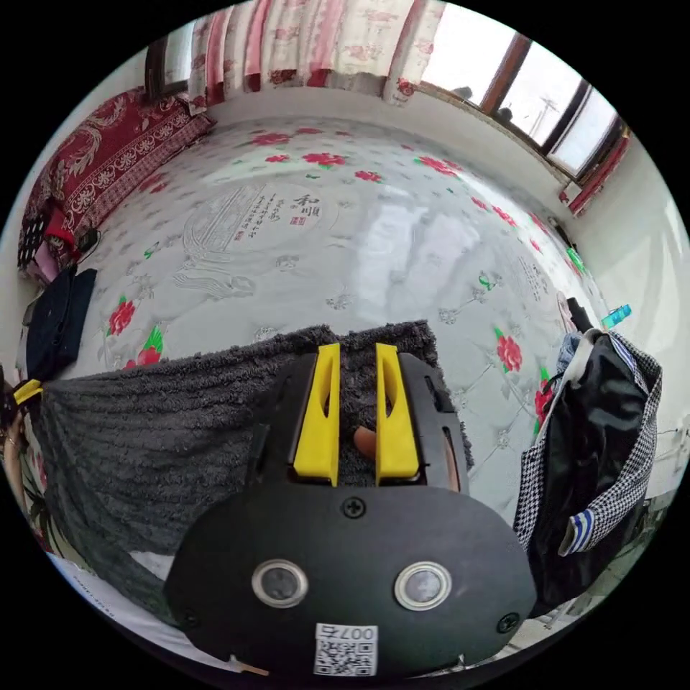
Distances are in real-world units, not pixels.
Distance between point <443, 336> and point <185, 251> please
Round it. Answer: That's roughly 57 centimetres.
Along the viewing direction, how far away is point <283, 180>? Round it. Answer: Close to 45 centimetres.
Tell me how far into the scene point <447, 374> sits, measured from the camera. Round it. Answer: It's 32 centimetres away.
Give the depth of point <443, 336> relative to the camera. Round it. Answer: Somewhere near 34 centimetres.
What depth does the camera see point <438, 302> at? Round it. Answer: That's 37 centimetres.
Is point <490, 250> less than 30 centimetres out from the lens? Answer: nope
